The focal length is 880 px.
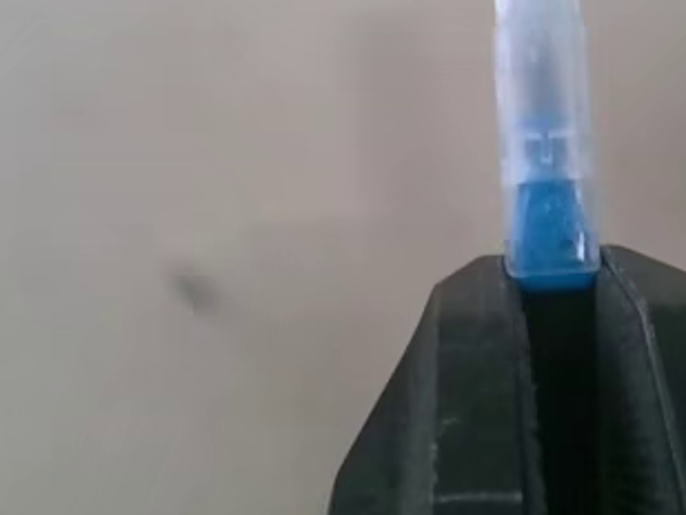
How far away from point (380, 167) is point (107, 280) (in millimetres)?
39

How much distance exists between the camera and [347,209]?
0.119 metres

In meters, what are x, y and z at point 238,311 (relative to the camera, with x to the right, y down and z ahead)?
(-0.013, 0.007, 0.118)

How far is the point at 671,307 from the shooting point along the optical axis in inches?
2.85

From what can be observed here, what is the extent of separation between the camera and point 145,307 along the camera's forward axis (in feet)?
0.393

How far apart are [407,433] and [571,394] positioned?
0.88 inches

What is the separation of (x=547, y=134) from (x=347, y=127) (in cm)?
3.9

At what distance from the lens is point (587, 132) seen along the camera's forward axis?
0.290 feet

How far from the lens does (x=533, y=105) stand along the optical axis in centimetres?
8.8

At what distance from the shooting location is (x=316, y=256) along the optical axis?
118 millimetres

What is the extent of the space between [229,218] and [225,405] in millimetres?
25

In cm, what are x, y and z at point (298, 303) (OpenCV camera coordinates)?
(-0.5, 0.6, 11.7)

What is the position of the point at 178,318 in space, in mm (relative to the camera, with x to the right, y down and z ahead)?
(-21, 8, 119)

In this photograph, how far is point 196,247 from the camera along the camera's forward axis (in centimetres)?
12.0

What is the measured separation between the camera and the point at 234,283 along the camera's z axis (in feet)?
0.390

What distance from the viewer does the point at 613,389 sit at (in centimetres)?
7.5

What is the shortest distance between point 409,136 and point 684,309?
0.055m
